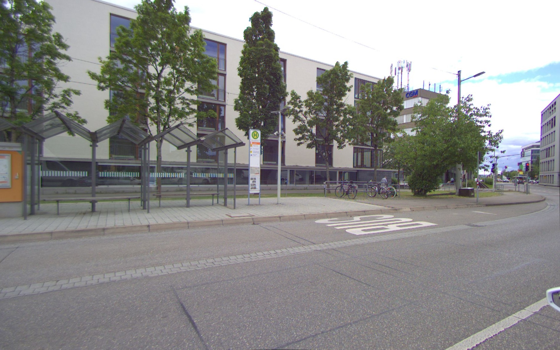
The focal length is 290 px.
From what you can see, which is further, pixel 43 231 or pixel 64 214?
pixel 64 214

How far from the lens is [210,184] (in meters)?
24.5

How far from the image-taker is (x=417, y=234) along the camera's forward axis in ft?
25.2

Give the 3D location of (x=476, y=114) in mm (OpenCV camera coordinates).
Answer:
(12530, -3894, 18505)

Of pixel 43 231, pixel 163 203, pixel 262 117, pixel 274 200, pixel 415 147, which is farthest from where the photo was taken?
pixel 262 117

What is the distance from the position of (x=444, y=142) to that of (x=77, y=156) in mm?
24742

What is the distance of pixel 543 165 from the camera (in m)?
76.5

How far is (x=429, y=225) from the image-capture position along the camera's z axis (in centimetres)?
933

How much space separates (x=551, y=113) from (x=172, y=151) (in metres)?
88.2

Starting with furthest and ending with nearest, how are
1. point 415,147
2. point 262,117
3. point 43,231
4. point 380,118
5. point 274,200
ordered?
point 380,118 > point 262,117 > point 415,147 > point 274,200 > point 43,231

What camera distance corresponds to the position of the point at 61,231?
21.5 ft

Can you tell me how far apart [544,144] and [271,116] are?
89943 mm

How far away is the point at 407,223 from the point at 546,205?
13.7 meters

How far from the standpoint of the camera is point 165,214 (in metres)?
8.86

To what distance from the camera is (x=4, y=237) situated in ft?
19.9

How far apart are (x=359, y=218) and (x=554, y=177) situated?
8288 cm

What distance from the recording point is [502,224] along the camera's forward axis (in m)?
9.66

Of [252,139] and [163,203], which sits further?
[252,139]

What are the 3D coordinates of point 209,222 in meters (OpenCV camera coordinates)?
(-2.09, 1.25, 8.29)

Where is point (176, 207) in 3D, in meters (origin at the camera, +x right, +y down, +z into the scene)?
(-3.74, 1.04, 10.11)

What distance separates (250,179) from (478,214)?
971 centimetres

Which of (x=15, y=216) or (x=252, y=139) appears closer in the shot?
(x=15, y=216)

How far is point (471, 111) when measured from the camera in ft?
60.7
